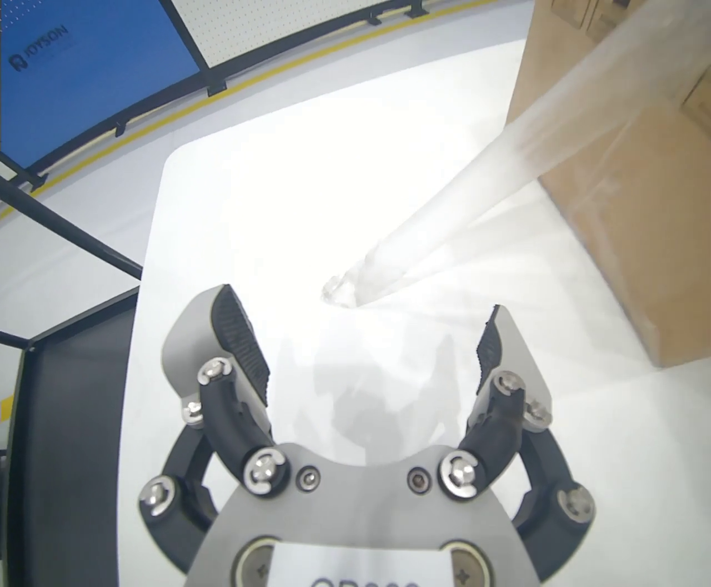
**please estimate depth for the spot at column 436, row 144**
26.0 centimetres

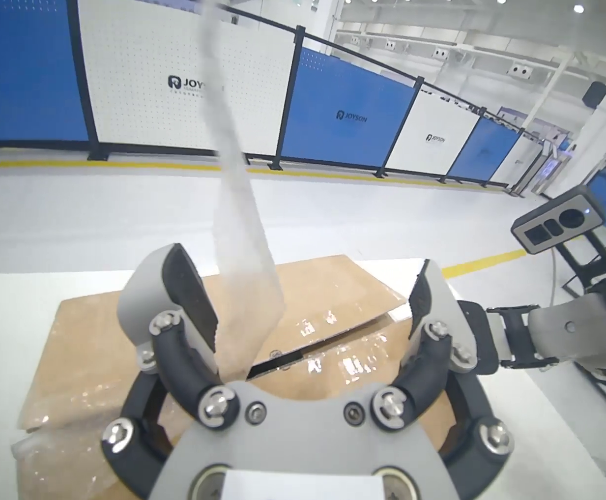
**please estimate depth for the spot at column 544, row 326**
17.1 centimetres

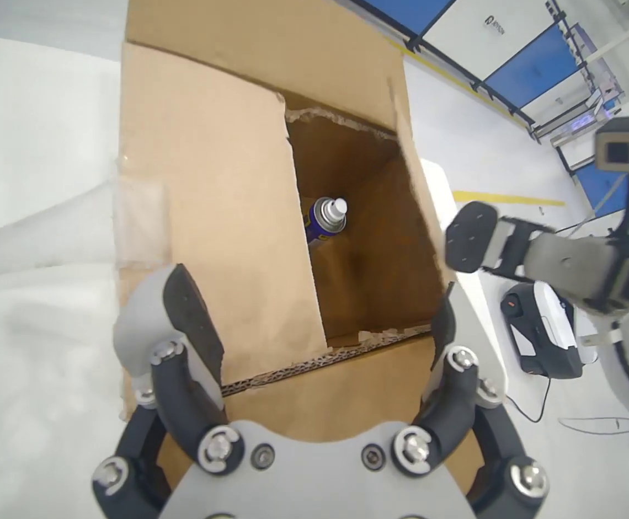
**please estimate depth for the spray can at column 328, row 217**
36.6 centimetres

